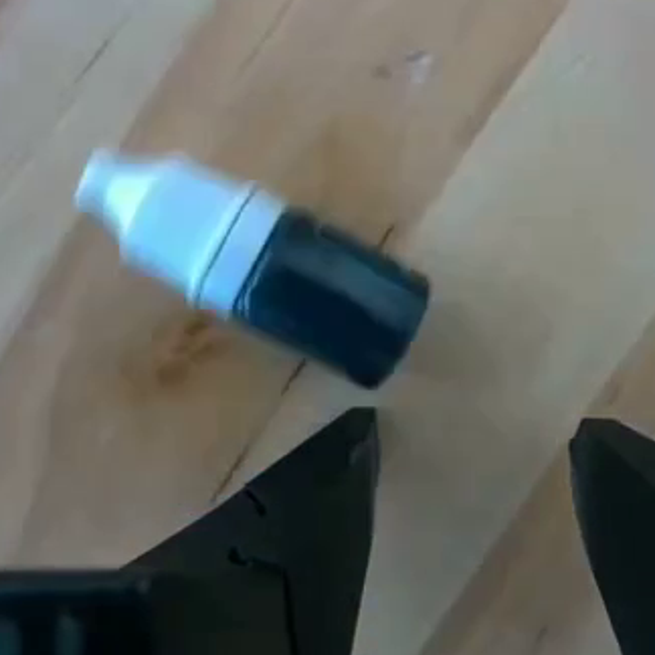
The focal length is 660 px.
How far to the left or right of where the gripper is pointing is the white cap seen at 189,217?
Probably 4.0 cm to the left.
